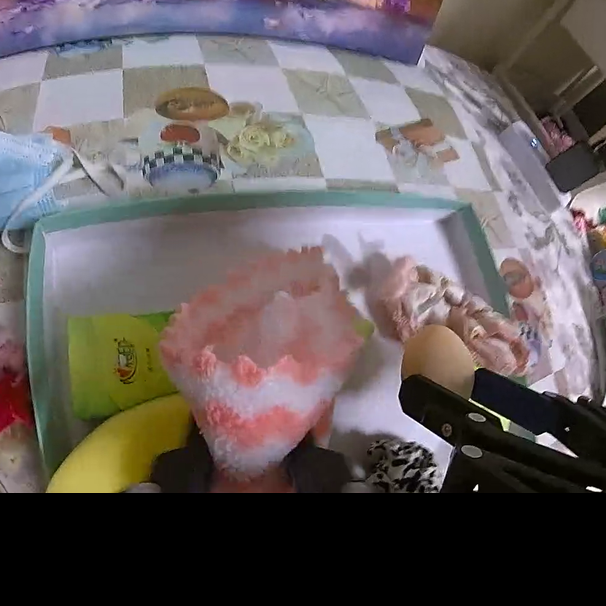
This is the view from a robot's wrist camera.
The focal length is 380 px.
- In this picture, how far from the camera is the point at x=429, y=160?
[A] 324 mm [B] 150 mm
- [A]
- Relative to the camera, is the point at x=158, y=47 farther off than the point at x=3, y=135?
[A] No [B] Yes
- [B]
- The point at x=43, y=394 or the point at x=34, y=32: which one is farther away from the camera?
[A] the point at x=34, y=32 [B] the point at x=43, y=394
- [A]
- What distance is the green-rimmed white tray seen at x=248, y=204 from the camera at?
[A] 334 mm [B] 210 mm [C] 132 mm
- [B]
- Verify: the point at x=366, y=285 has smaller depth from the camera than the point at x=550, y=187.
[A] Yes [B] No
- [A]
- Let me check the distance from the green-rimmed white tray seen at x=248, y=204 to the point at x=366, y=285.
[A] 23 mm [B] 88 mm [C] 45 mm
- [B]
